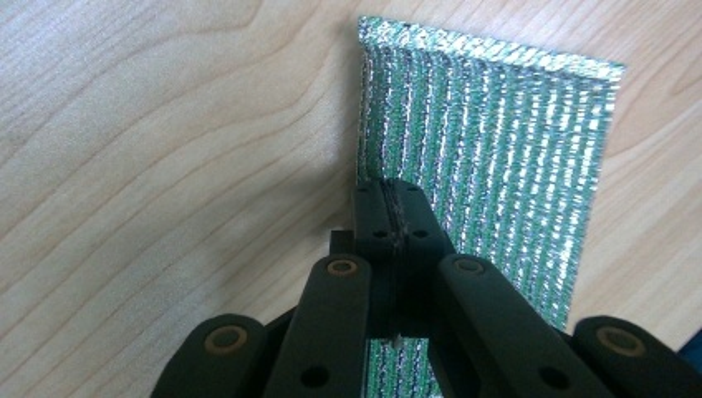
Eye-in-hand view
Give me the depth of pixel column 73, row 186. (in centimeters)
I'd estimate 9.8 centimeters.
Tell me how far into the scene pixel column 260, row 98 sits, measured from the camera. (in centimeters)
Approximately 10.6 centimeters.
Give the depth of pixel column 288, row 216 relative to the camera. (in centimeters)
I'd say 11.6 centimeters.
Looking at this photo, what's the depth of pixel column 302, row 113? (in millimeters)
110 millimeters, roughly.
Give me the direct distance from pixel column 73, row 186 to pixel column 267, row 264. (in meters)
Somewhere around 0.058 meters.
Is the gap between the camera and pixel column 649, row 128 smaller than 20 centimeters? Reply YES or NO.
YES
